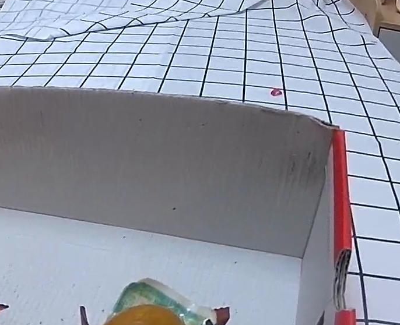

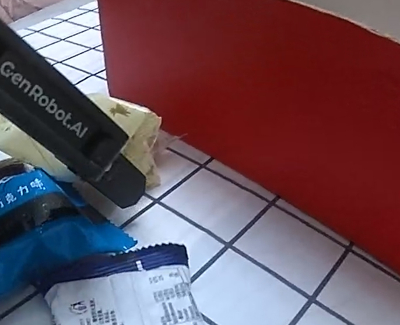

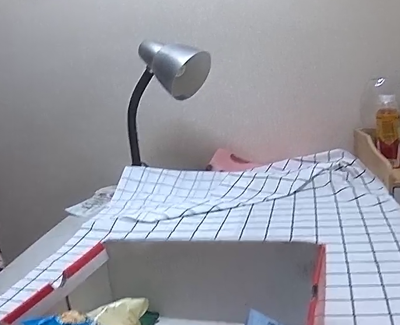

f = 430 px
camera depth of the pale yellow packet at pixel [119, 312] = 0.449 m.
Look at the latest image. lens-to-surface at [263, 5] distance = 1.235 m.
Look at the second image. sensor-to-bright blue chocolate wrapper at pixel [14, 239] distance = 0.159 m.
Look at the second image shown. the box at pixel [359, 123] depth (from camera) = 0.172 m.
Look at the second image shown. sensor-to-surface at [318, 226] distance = 0.218 m.
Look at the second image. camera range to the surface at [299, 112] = 0.194 m.
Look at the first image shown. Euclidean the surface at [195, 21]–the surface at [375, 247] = 0.508 m.
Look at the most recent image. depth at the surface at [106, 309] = 0.447 m.
